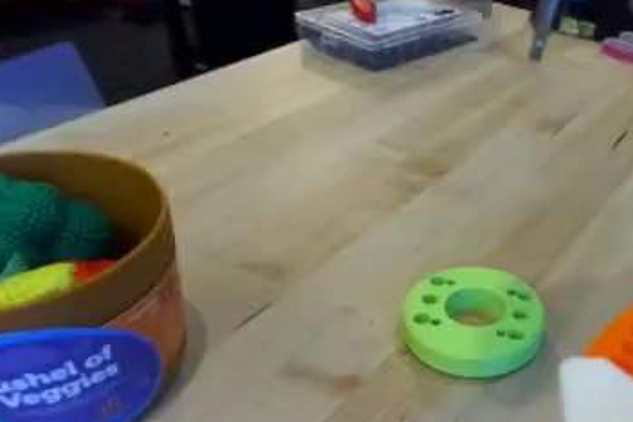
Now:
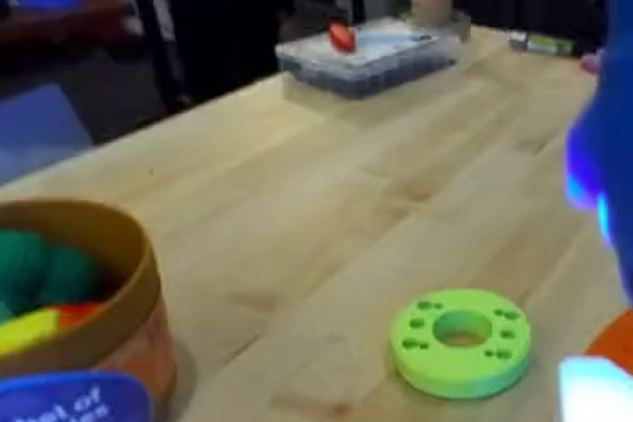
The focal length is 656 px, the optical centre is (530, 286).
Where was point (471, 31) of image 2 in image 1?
[493, 8]
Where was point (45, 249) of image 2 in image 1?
[60, 203]
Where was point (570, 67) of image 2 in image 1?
[591, 50]
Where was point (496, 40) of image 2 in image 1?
[518, 19]
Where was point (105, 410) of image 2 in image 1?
[116, 368]
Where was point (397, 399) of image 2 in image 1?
[407, 374]
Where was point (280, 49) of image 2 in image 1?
[300, 15]
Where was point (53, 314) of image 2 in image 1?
[66, 269]
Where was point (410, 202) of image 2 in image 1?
[425, 177]
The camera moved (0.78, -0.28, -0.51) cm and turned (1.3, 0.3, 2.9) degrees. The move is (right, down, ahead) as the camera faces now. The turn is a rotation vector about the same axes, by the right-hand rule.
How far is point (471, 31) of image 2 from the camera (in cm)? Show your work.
In image 1: (493, 8)
Lens distortion: small
With the camera's turn undone = (493, 8) rotated by (-1.3, -0.3, -2.9) degrees = (476, 28)
Shift in x = 476 − 471 = 5 px, too small to triangulate
Depth by eye ≈ 100.4 cm
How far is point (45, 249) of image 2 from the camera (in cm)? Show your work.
In image 1: (60, 203)
Lens distortion: small
With the camera's turn undone = (60, 203) rotated by (-1.3, -0.3, -2.9) degrees = (53, 242)
Shift in x = 53 − 45 = 8 px, too small to triangulate
Depth by eye ≈ 33.3 cm
